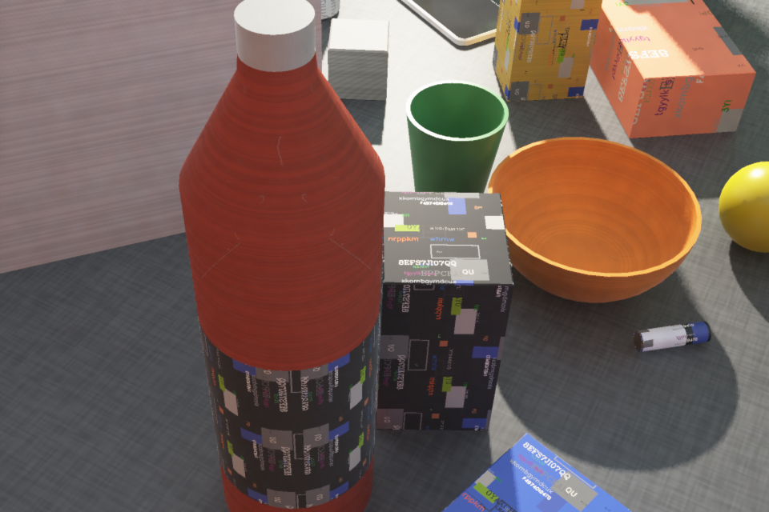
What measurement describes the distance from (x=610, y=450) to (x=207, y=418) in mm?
251

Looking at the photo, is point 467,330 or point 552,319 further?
point 552,319

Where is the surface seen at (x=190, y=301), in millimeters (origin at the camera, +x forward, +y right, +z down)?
(685, -135, 31)

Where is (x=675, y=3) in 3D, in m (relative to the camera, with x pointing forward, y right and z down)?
(0.881, 0.261, -0.226)

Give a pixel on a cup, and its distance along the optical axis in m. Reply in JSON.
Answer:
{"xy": [455, 120], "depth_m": 0.762}

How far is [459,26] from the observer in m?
0.94

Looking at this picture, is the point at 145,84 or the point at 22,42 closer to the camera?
the point at 22,42

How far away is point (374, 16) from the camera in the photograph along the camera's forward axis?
0.97 meters

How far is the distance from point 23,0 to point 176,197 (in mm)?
184

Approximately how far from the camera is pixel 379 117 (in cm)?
84.7

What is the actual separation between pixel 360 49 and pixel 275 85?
0.47 m

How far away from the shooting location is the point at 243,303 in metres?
0.42

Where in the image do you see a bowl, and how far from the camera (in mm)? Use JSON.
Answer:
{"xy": [594, 218], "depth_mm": 746}

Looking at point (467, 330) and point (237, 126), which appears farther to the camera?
point (467, 330)

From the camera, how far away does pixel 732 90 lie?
0.81m

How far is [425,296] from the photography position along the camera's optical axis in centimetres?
52.8

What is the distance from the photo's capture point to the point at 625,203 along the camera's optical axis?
739mm

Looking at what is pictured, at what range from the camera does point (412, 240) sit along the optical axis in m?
0.55

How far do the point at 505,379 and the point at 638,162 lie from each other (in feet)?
0.67
